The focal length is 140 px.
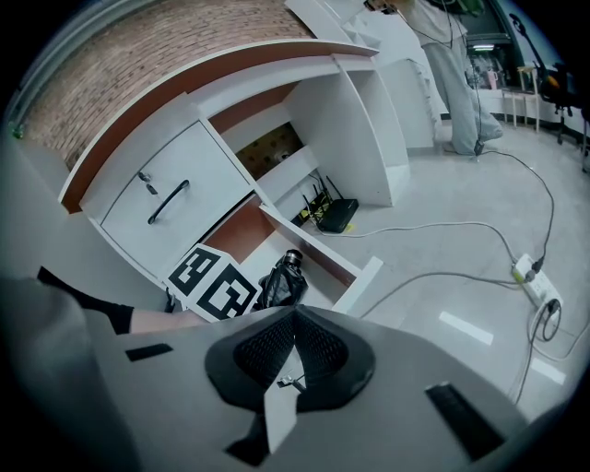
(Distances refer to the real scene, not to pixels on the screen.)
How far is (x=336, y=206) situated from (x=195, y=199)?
0.734 m

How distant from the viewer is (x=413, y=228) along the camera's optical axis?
47.1 cm

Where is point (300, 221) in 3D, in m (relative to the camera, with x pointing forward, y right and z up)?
(0.965, 0.032, 0.099)

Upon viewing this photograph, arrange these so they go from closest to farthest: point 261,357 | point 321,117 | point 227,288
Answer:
1. point 261,357
2. point 227,288
3. point 321,117

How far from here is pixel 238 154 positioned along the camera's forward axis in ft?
2.261

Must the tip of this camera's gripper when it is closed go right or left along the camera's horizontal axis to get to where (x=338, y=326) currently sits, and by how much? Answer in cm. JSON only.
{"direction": "right", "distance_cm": 3.1}

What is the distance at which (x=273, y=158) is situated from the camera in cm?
79.6

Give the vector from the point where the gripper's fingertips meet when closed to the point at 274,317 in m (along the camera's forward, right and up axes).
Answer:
(-0.023, -0.007, -0.001)

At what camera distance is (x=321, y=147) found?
0.665 meters

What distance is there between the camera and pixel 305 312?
3.49 inches

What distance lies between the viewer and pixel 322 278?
0.284m

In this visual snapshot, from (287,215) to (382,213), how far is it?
1.814 feet

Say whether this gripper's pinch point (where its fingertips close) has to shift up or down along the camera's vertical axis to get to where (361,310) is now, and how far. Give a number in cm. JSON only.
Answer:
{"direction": "down", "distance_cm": 19.2}

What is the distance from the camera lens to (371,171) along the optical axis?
0.562 meters

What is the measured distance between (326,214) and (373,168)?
1.181ft

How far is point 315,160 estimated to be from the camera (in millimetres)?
774

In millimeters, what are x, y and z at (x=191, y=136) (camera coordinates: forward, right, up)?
(195, -200, 190)

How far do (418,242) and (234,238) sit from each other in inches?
24.41

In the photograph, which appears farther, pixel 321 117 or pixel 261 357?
pixel 321 117

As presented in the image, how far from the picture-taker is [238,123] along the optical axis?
1.718 ft

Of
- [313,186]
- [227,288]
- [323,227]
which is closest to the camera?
[227,288]

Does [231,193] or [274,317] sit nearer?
[274,317]

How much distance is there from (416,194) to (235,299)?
2.788 ft

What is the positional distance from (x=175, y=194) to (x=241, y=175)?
0.134 m

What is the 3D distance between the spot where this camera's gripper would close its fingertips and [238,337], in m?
0.054

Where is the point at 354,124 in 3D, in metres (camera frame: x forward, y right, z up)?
(0.450, 0.238, 0.449)

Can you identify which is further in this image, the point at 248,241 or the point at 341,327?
the point at 248,241
